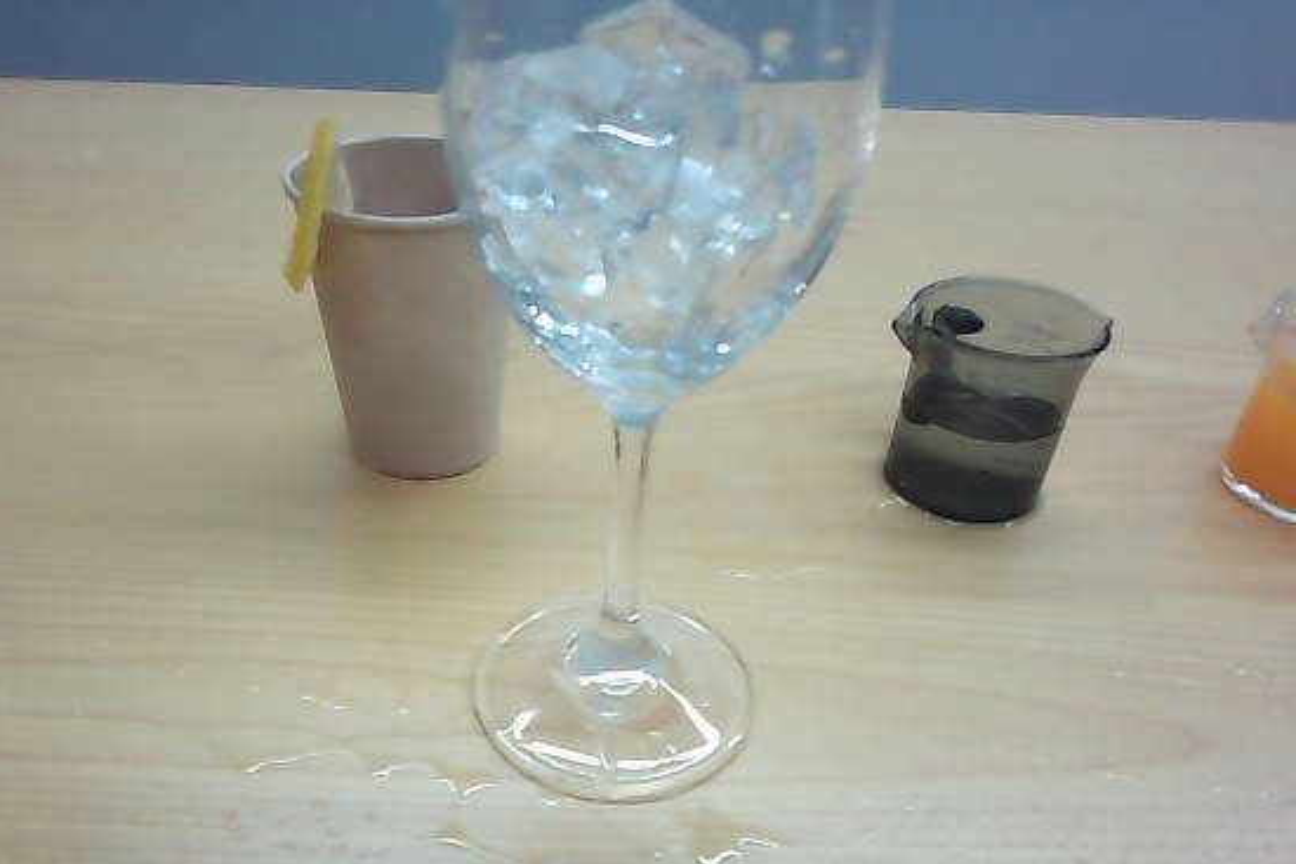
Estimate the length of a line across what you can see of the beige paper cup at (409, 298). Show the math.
True span ≈ 11.2 cm
Edges: (371, 137), (451, 473)
Span in pixels = √((451 - 371)² + (473 - 137)²) = 345 px
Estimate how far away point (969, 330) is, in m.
0.36
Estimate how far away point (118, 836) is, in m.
0.24
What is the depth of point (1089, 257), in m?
0.53
